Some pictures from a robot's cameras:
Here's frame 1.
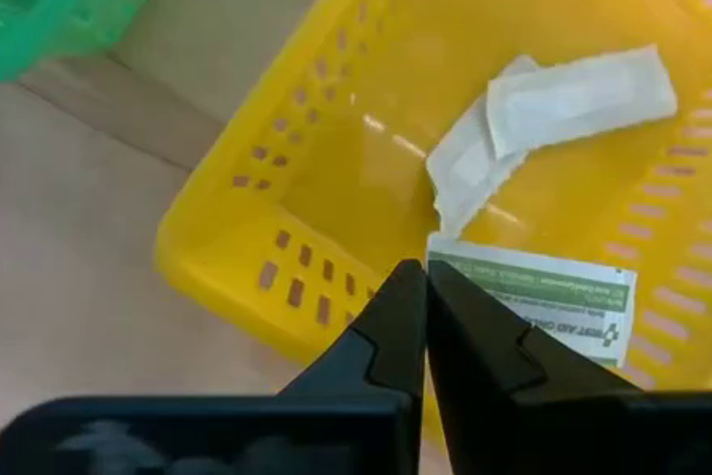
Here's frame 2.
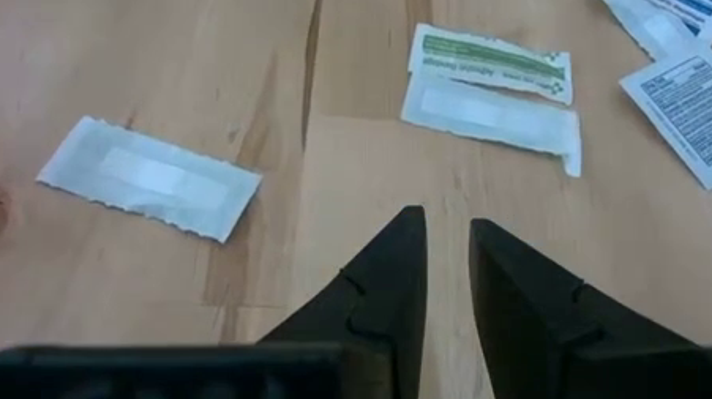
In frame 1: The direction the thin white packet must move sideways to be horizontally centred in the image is left.
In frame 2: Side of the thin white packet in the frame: left.
